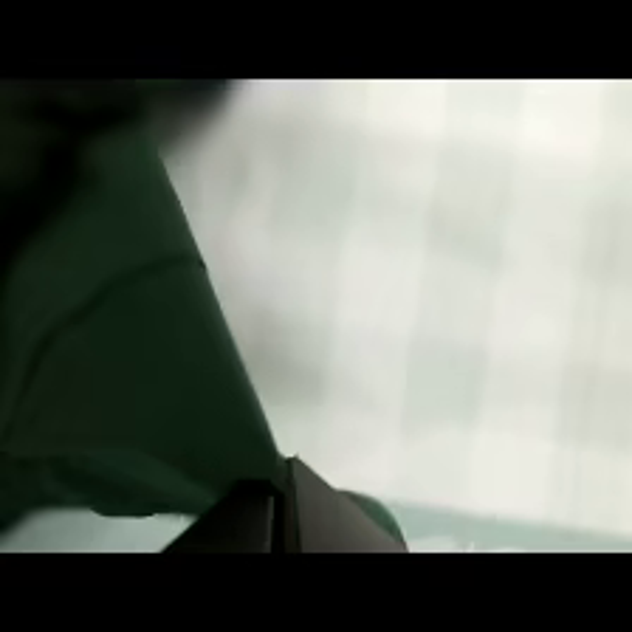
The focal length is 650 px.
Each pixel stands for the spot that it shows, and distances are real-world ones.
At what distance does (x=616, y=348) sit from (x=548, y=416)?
0.051 m

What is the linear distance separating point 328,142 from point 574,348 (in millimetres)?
167

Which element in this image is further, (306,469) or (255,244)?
(255,244)

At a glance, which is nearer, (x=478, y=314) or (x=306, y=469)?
(x=306, y=469)

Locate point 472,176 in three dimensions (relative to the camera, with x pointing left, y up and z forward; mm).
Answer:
(-103, 92, 337)

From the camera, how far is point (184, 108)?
13.17 inches

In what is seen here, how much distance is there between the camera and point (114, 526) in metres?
0.325

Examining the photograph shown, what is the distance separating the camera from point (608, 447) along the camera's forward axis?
0.336m

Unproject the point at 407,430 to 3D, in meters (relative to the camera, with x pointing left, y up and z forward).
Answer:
(-0.069, -0.040, 0.333)

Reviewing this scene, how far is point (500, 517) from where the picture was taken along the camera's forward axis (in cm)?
33.1

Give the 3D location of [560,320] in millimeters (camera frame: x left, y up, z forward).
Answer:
(-150, 17, 339)

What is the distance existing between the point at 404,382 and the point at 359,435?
0.119ft

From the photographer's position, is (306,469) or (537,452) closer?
(306,469)

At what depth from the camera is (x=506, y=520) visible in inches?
13.03

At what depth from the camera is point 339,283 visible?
0.336 meters

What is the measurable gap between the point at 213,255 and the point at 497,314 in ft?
0.497

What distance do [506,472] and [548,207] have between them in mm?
140

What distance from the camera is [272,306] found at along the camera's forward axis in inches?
13.19

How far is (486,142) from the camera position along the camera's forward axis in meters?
0.339

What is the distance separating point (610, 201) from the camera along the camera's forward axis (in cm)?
34.0

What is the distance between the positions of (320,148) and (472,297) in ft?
0.364
